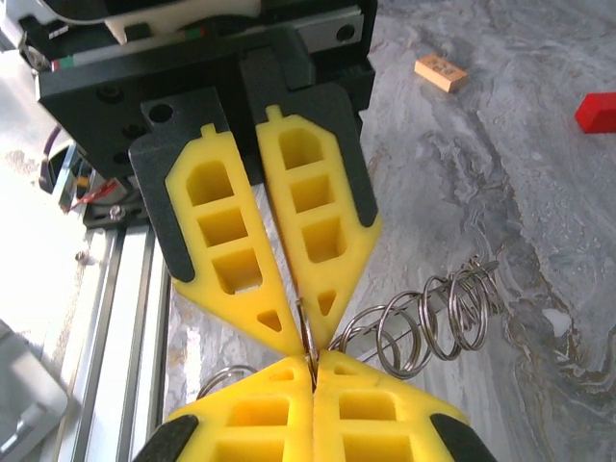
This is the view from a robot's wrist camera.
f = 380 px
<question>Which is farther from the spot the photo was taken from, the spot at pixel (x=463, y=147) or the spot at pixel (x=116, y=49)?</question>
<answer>spot at pixel (x=463, y=147)</answer>
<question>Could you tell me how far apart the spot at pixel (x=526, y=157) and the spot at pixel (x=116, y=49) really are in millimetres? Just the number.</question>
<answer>386</answer>
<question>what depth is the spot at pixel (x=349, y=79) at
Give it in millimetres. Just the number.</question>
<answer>131</answer>
